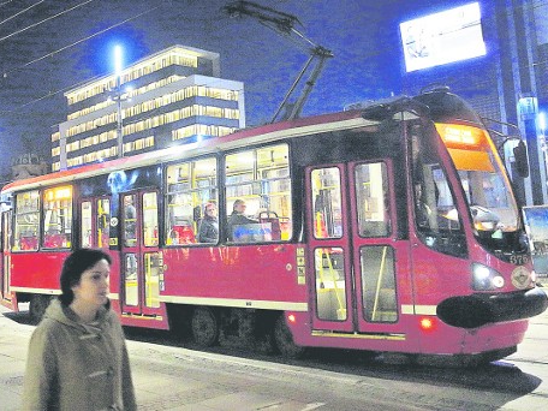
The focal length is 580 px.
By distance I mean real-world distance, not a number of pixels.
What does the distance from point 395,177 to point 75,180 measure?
736cm

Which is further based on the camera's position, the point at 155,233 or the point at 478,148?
the point at 155,233

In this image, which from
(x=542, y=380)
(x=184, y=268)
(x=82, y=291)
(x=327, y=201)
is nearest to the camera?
(x=82, y=291)

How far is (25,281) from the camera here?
44.0ft

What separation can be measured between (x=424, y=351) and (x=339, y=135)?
113 inches

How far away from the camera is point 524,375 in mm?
6664

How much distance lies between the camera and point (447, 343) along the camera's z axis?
6531 mm

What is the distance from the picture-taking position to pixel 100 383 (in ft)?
8.68

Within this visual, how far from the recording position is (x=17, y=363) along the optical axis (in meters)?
8.60

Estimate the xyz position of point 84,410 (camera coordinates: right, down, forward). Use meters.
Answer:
(-0.83, 0.90, 2.60)

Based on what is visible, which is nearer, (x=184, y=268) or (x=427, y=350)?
(x=427, y=350)

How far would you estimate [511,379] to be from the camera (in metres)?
6.56

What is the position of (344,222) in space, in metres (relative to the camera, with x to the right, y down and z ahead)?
(0.90, 0.22, 7.44)

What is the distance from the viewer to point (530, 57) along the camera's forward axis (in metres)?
42.8

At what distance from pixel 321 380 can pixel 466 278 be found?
2.08 m

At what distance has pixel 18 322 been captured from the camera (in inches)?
534

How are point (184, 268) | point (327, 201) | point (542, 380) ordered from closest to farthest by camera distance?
point (542, 380), point (327, 201), point (184, 268)

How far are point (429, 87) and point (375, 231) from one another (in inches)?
95.9

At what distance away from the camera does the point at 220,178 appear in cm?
892

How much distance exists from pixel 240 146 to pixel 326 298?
8.58ft

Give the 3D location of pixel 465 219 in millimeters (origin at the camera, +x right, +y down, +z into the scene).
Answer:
(2229, 161, 6690)

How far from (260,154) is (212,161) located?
1.03 m

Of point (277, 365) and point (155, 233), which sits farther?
point (155, 233)
